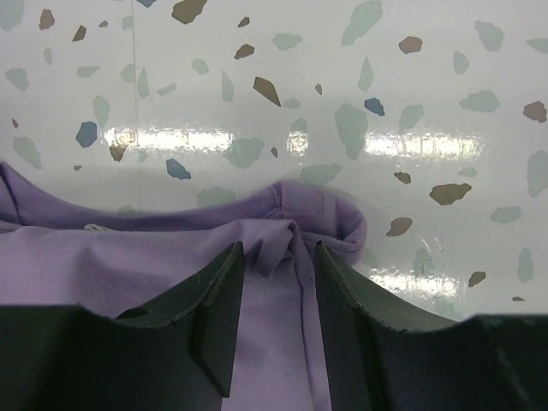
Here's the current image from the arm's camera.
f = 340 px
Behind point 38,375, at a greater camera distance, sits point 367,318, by 3.8 centimeters.
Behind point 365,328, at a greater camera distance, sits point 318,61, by 10.2 centimeters.
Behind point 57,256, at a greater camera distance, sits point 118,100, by 4.4 centimeters.
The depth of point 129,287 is 14.8 centimeters.
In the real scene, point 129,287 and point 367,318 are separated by 11.7 centimeters, point to point.
